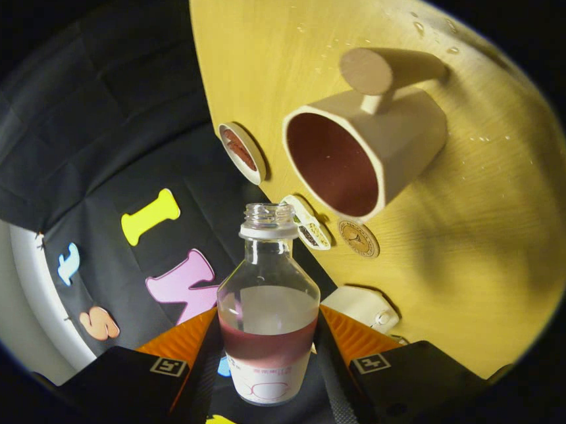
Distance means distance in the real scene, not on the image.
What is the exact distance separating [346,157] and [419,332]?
1.596ft

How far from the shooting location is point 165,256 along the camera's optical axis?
738 millimetres

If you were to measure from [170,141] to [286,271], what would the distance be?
44.43 inches

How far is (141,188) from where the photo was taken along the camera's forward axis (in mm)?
850

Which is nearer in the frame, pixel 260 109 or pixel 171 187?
pixel 260 109

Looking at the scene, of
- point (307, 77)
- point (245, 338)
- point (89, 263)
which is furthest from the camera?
point (89, 263)

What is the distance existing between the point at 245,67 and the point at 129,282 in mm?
950

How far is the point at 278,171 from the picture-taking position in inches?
22.49

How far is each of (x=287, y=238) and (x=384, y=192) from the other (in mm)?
58

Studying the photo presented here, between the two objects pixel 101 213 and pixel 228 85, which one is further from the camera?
pixel 101 213

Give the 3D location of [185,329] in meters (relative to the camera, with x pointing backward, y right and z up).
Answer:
(-0.100, -0.057, -0.079)

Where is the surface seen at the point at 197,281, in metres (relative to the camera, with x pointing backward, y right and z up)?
(-0.705, -0.312, -0.291)

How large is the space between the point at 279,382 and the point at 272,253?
0.356ft

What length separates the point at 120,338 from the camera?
0.586m

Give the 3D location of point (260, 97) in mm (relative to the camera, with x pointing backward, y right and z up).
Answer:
(-388, -42, 274)

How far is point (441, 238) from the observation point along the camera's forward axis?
0.213m

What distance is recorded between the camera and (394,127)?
101mm

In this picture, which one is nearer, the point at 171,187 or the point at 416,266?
the point at 416,266

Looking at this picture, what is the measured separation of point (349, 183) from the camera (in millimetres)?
175

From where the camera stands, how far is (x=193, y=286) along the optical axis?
698mm

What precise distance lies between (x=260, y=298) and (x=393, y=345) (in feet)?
0.254

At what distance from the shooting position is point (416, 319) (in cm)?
34.2

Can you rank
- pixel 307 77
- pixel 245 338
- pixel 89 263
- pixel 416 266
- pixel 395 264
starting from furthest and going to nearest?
pixel 89 263
pixel 395 264
pixel 416 266
pixel 307 77
pixel 245 338
